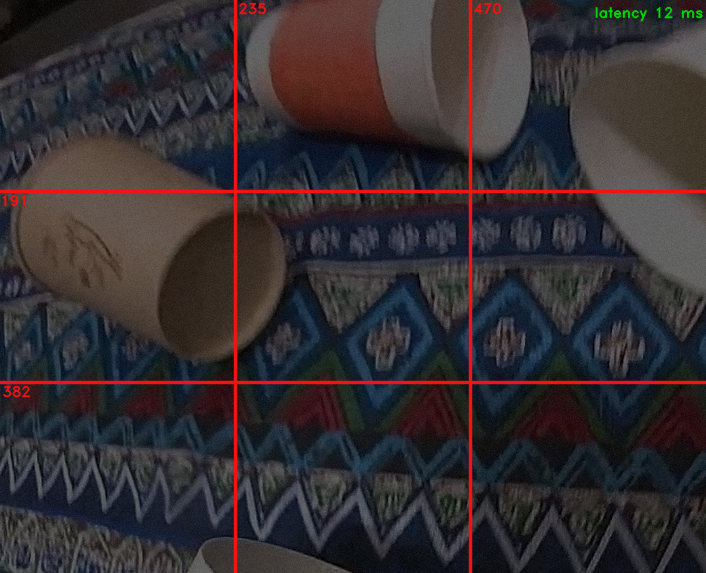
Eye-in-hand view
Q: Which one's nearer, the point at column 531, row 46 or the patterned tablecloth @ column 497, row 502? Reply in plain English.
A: It's the patterned tablecloth @ column 497, row 502.
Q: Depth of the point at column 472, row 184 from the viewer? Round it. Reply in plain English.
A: 22 centimetres, roughly.
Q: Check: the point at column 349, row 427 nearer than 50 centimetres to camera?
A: Yep
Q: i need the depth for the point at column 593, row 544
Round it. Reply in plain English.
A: About 14 centimetres from the camera.
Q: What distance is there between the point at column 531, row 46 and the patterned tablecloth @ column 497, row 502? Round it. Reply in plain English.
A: Approximately 20 centimetres.
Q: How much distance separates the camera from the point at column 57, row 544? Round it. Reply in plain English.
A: Estimated at 20 centimetres.
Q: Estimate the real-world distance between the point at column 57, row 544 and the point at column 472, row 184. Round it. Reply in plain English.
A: I get 20 centimetres.
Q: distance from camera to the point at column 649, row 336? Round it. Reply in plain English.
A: It's 17 centimetres away.
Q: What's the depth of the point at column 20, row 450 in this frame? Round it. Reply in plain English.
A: The depth is 23 centimetres.
